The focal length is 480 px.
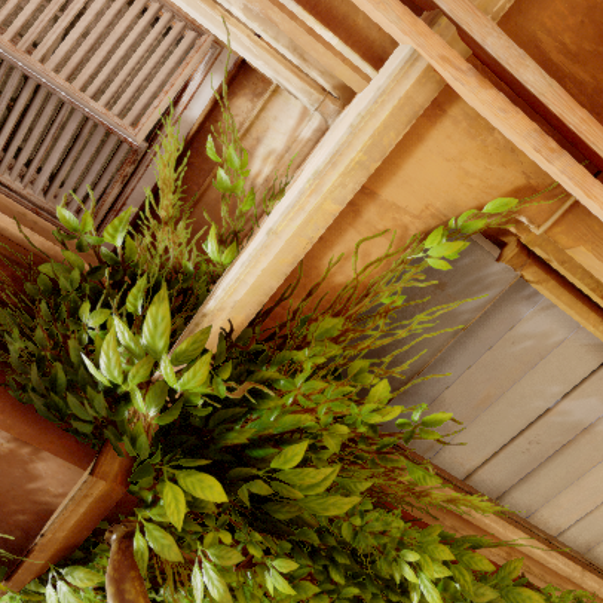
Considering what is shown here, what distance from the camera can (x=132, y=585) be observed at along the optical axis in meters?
2.25

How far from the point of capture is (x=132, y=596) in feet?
7.28

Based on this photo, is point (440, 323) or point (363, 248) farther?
point (440, 323)

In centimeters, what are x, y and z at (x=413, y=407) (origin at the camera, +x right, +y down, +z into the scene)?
(55, 50, 238)

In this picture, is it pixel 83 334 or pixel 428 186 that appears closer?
pixel 428 186

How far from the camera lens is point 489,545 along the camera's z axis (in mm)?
2866

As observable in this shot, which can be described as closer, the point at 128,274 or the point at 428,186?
the point at 428,186

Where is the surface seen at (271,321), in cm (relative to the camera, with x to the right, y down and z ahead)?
(-13, 8, 217)

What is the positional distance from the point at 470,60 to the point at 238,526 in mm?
2337

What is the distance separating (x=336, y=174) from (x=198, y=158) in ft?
2.43

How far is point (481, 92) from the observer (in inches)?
57.8

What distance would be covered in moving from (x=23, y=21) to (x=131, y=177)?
0.72 metres

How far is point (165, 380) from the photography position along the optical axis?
2140mm

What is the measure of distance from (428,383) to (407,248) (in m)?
0.97

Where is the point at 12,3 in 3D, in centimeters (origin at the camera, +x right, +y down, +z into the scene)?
(-108, -112, 168)

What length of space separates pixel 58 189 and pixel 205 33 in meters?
1.11

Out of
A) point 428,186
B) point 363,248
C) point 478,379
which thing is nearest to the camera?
point 428,186

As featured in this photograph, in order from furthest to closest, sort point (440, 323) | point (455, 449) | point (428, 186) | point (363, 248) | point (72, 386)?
point (455, 449) > point (440, 323) > point (72, 386) > point (363, 248) > point (428, 186)

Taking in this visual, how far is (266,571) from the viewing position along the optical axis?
2.54 meters

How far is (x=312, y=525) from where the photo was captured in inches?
103

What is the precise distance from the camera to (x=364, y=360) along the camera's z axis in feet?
7.38

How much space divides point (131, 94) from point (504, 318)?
204cm

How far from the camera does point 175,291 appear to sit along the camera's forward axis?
6.83 feet
